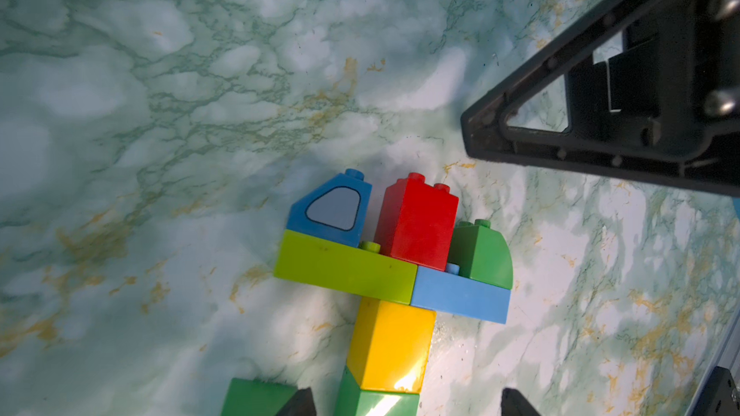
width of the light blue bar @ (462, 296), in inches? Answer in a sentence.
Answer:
The light blue bar @ (462, 296) has a width of 0.8 inches.
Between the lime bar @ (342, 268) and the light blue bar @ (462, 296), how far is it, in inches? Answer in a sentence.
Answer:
distance from the light blue bar @ (462, 296) to the lime bar @ (342, 268) is roughly 2.7 inches
